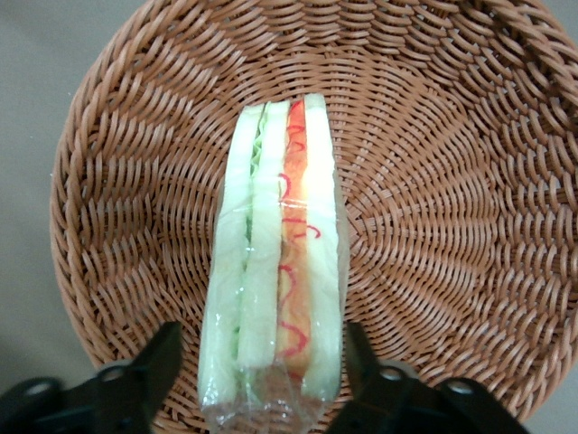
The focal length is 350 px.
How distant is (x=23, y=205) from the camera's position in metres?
0.229

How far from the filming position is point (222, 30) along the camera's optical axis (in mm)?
183

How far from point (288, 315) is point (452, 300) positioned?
151 mm

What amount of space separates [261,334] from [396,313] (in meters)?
0.138

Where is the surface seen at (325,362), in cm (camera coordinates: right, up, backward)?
(1.1, -4.7, -11.8)

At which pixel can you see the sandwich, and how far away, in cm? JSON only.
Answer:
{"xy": [275, 262], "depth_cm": 13.3}

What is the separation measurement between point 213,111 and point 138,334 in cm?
13.9

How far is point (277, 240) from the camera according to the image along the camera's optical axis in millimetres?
138

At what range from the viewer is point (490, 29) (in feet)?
0.572

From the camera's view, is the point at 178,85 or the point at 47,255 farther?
the point at 47,255

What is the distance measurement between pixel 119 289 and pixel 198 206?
6.6 centimetres

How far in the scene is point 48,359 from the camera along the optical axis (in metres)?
0.244

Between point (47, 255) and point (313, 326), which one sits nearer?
point (313, 326)

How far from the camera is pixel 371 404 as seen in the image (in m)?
0.092

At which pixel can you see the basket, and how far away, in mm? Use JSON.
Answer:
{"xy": [433, 227], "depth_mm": 219}

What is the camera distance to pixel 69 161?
0.576ft

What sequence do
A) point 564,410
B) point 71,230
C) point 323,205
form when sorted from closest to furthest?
point 323,205, point 71,230, point 564,410

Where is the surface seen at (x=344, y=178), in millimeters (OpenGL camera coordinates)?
(33, 27, -221)

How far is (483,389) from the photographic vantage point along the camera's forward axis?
0.332 ft
